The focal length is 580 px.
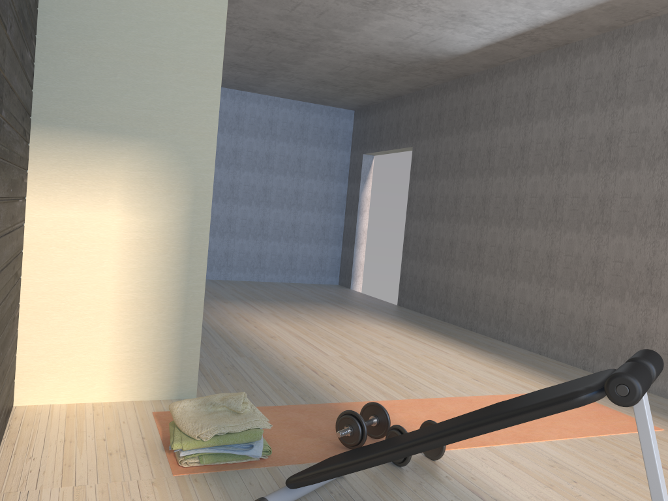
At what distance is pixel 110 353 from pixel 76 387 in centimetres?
23

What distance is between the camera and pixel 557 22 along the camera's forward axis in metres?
4.62

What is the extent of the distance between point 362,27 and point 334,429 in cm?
369

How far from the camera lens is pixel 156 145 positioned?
9.73 ft

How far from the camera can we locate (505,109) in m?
5.82

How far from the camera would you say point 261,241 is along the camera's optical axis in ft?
28.5

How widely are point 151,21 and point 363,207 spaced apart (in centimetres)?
608

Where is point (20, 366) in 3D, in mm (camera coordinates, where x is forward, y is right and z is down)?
(2803, -1519, 564)

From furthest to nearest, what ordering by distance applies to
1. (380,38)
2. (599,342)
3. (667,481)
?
(380,38)
(599,342)
(667,481)

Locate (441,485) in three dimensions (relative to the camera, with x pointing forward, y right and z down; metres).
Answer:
(2.36, 0.44, 0.96)

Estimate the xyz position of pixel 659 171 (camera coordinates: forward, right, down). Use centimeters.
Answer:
(422, 237, -57)

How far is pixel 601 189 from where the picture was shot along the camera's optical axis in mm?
4683

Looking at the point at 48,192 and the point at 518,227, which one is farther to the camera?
the point at 518,227

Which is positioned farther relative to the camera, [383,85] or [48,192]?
[383,85]

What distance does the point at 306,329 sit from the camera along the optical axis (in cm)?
539

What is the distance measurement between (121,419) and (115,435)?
193 millimetres

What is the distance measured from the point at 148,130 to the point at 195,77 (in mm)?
370

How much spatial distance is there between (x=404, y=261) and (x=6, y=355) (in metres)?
5.56

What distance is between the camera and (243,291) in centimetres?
746

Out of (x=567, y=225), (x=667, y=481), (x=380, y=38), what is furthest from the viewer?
(x=380, y=38)

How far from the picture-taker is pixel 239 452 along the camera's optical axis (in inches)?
92.4

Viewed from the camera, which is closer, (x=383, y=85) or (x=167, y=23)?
(x=167, y=23)

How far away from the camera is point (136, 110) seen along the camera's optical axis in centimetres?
291
